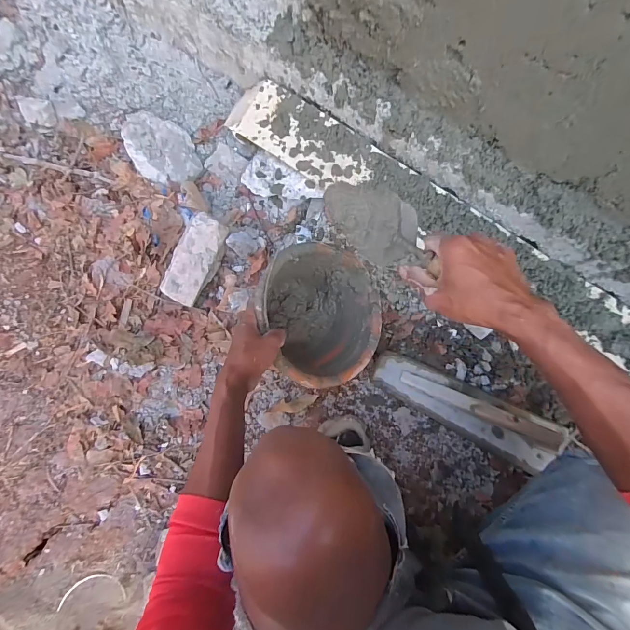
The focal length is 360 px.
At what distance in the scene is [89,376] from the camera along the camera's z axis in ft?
2.628

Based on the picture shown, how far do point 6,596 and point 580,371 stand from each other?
3.325 ft

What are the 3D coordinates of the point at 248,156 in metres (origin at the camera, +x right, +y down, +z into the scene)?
(-0.176, -0.417, 0.935)

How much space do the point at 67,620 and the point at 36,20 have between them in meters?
1.546

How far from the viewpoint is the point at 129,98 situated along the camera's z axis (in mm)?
1009

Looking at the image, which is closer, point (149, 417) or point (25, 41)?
point (149, 417)

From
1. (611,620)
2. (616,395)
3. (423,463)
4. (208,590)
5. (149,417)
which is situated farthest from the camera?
(149,417)

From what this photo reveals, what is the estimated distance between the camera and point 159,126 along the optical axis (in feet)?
3.009

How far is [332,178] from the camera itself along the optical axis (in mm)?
797

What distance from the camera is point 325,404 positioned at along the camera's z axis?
0.756 meters

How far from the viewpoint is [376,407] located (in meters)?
0.754

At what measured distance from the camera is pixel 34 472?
732mm

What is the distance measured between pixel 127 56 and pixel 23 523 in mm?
1204

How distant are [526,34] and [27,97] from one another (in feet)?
3.997

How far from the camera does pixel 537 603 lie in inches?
16.94

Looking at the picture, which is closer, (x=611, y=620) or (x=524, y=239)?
(x=611, y=620)

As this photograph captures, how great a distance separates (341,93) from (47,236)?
0.797m

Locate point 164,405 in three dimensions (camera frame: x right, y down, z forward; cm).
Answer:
(-33.7, 20.3, 79.7)

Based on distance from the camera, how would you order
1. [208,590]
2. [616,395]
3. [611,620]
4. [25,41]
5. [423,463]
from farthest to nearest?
[25,41] → [423,463] → [611,620] → [208,590] → [616,395]

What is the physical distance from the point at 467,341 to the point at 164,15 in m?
1.108

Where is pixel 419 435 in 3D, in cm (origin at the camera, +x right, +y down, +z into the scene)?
(21.5, 24.8, 73.1)

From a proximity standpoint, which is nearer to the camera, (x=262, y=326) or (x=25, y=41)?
(x=262, y=326)

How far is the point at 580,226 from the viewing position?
621mm
